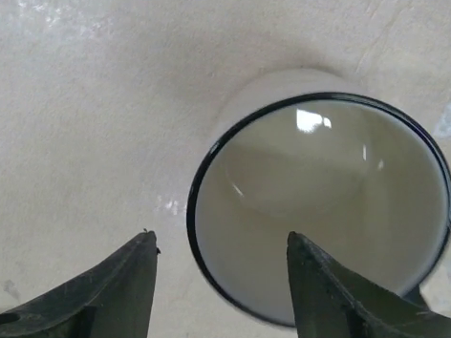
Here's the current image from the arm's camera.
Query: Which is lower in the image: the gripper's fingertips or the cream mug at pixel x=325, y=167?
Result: the gripper's fingertips
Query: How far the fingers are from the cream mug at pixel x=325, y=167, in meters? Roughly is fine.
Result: 0.10
